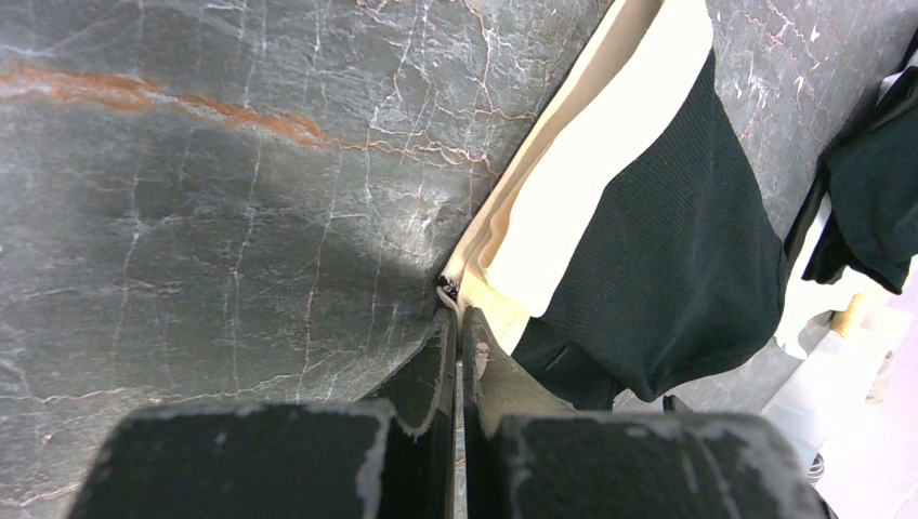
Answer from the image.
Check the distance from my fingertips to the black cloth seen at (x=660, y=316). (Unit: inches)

4.3

